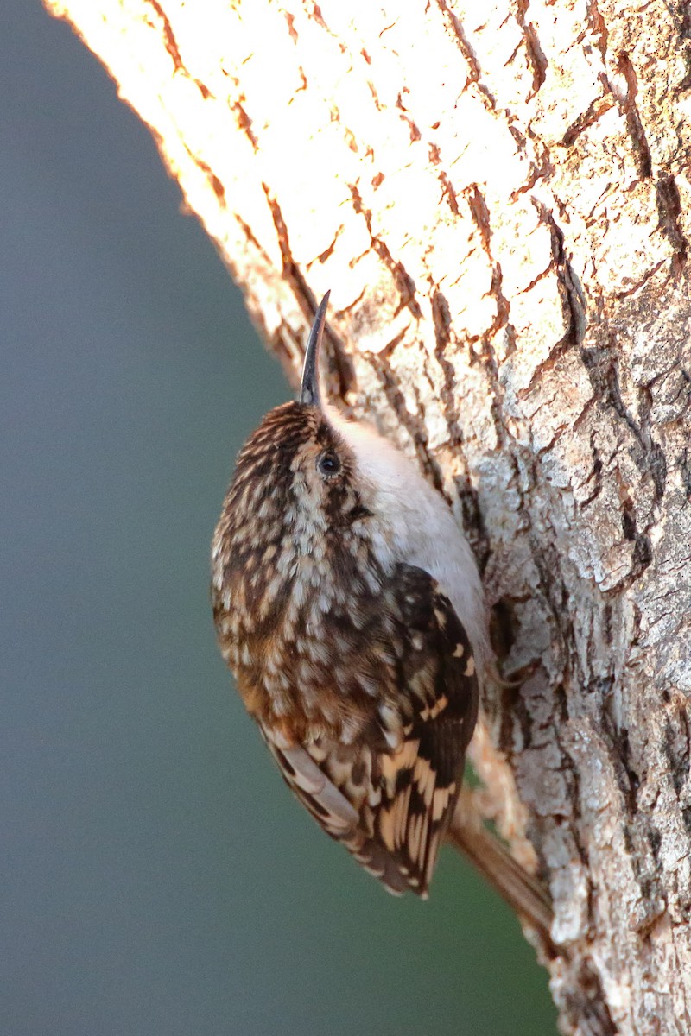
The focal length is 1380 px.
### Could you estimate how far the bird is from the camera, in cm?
18.1 cm.

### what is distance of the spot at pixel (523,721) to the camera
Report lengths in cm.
18.6 cm.

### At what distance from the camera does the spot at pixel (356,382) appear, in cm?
19.7 cm.

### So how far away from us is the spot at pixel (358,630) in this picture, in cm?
18.0 cm.

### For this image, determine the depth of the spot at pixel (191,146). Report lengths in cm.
19.4 cm.

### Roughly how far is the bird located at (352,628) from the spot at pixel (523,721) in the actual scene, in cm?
2.7 cm.

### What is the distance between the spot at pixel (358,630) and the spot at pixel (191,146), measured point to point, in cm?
7.2 cm.

